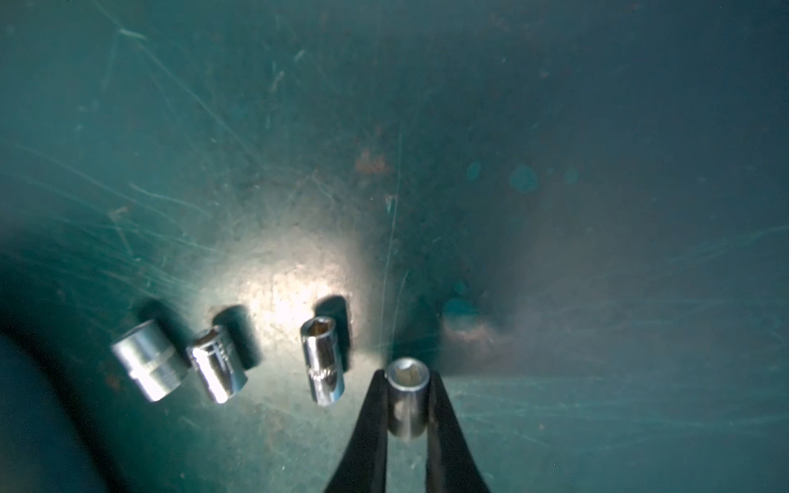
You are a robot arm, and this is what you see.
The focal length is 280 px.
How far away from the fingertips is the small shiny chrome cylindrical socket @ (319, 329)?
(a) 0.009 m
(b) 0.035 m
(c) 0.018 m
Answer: b
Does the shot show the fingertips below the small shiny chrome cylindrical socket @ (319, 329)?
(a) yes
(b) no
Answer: a
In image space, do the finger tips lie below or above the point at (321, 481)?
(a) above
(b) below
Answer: a
